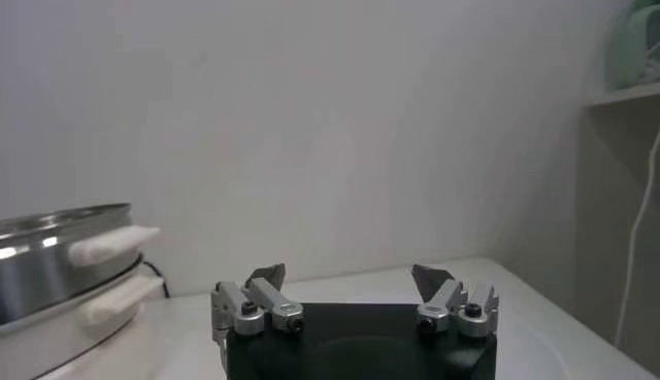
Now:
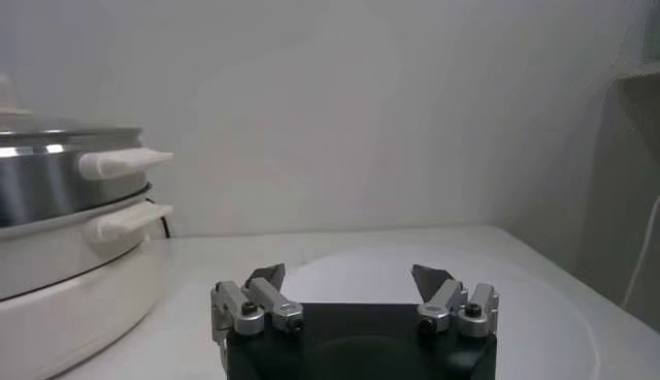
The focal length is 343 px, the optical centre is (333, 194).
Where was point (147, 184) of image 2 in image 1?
[139, 256]
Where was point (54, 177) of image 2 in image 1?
[48, 269]
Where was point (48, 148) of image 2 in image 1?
[44, 242]
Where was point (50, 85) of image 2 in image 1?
[52, 161]
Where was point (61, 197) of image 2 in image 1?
[56, 286]
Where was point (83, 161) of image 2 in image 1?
[72, 251]
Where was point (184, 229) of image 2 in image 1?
[183, 287]
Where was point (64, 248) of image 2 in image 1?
[58, 335]
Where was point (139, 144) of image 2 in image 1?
[129, 220]
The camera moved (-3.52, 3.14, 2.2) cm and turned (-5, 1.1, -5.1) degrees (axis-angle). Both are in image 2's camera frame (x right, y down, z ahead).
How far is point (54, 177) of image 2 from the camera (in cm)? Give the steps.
In image 1: (48, 269)
Lens distortion: small
Without the rotation = (48, 269) rotated by (5, -1.1, 5.1) degrees = (36, 213)
Disparity in y = 213 - 177 = 36 px
Pixels from centre = 213 - 194 = 19 px
Depth = (focal length * move down - pixels from centre * move ahead) / disparity = (343 * 3.14 - 19 * 2.2) / 36 = (1077.02 - 41.8) / 36 = 1035.22 / 36 = 28.8 cm
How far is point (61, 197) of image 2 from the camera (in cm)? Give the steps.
In image 1: (56, 286)
Lens distortion: small
Without the rotation = (56, 286) rotated by (5, -1.1, 5.1) degrees = (44, 231)
Disparity in y = 231 - 197 = 34 px
Pixels from centre = 231 - 194 = 37 px
Depth = (focal length * move down - pixels from centre * move ahead) / disparity = (343 * 3.14 - 37 * 2.2) / 34 = (1077.02 - 81.4) / 34 = 995.62 / 34 = 29.3 cm
